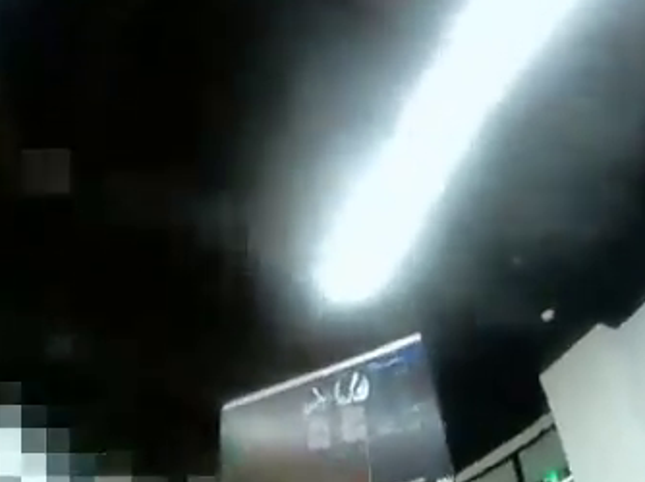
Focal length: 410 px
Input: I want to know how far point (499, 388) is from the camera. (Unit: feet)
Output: 9.7
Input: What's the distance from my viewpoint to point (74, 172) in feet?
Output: 6.3
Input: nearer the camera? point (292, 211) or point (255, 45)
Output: point (255, 45)
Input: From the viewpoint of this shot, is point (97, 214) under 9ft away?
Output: yep
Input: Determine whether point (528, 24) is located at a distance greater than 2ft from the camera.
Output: yep
